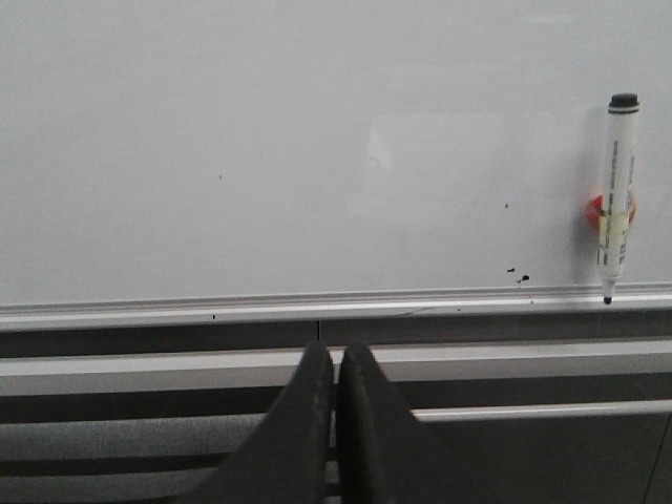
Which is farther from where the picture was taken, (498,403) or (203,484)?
(498,403)

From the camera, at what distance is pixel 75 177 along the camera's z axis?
30.1 cm

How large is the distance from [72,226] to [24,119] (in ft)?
0.215

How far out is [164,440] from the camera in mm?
378

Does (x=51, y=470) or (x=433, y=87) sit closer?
(x=433, y=87)

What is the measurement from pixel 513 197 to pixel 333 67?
0.135 metres

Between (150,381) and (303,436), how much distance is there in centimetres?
31.3

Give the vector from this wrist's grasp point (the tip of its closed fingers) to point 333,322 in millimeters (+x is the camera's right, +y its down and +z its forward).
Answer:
(-2, 29, 235)

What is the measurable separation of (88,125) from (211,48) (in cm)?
8.2

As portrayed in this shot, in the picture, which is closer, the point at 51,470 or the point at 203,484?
the point at 203,484

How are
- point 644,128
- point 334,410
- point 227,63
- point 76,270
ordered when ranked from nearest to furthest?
point 334,410 → point 227,63 → point 644,128 → point 76,270

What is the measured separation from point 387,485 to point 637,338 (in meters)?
0.384

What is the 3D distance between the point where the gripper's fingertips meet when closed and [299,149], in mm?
202

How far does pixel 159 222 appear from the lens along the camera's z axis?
31.5cm

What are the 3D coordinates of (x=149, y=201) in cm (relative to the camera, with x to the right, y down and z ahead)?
(-11.1, -1.8, 30.9)

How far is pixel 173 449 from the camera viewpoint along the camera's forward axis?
1.248 ft

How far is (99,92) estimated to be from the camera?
282mm

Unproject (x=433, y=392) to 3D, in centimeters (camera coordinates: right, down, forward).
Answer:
(7.2, 12.0, 38.7)

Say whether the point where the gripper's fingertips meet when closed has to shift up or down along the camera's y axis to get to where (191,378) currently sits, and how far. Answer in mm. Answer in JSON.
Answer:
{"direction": "down", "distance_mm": 68}

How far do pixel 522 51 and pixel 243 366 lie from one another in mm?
261

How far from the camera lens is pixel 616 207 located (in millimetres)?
299

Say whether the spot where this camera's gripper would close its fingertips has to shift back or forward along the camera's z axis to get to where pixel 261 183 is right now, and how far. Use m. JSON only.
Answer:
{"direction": "forward", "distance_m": 0.191}

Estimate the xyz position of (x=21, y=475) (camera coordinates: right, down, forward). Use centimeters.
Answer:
(-23.0, 17.8, 38.0)

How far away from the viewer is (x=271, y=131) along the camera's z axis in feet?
0.970

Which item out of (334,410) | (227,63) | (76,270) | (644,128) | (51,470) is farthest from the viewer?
(51,470)

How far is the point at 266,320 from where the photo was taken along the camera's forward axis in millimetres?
342

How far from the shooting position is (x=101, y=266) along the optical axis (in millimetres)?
324
